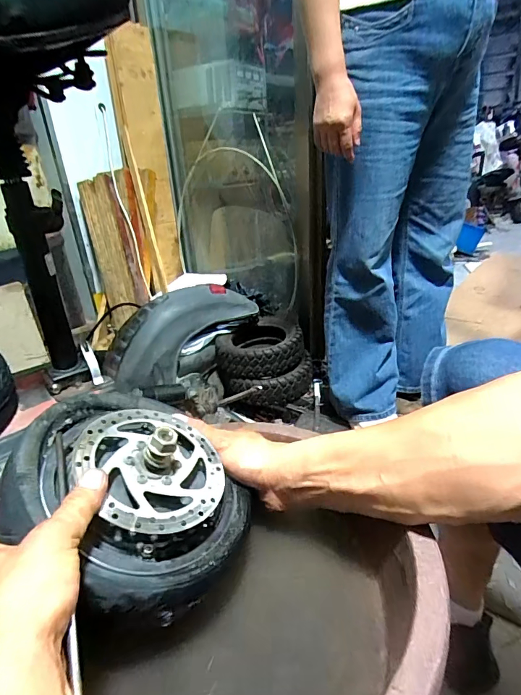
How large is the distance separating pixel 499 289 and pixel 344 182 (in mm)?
1419

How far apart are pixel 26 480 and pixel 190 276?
119.6cm

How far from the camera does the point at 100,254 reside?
1264 millimetres

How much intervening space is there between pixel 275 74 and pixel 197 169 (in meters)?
0.57

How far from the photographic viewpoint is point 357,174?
767 millimetres

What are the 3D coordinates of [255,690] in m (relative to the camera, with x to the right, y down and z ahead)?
(-0.004, 0.277, 0.325)

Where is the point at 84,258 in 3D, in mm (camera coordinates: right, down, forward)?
(-579, -291, 1324)

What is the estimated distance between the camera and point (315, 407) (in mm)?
1114

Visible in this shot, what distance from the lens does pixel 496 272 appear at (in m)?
2.10

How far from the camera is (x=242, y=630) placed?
35.7 cm

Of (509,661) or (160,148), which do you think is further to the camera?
(160,148)

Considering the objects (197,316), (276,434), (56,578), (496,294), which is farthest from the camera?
(496,294)

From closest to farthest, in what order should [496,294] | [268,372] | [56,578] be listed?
[56,578], [268,372], [496,294]

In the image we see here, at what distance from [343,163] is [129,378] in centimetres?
54.2

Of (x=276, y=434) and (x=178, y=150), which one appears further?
(x=178, y=150)

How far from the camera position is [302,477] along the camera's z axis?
0.39 m

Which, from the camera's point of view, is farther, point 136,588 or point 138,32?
point 138,32

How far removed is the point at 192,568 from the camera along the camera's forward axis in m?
0.33

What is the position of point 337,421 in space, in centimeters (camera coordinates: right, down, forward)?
(20.4, 19.6, 106.5)

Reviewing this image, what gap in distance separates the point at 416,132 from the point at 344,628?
2.645 feet

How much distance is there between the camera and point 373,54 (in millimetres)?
698

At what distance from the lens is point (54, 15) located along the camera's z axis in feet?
1.10

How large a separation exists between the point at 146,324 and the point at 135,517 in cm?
32.9
